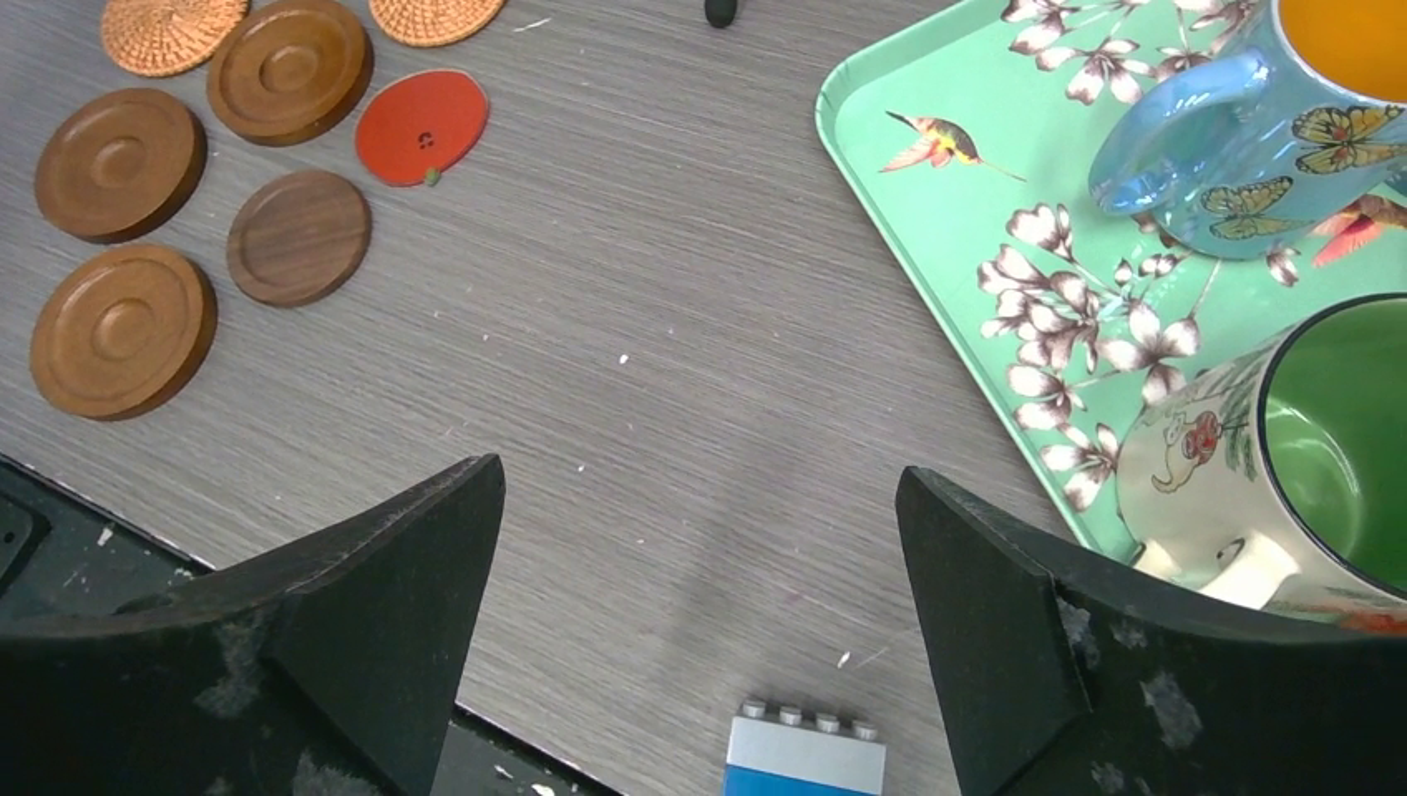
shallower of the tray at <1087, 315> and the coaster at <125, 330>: tray
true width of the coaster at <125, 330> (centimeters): 10.9
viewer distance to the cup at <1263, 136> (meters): 0.281
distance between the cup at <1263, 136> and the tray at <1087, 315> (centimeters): 10.3
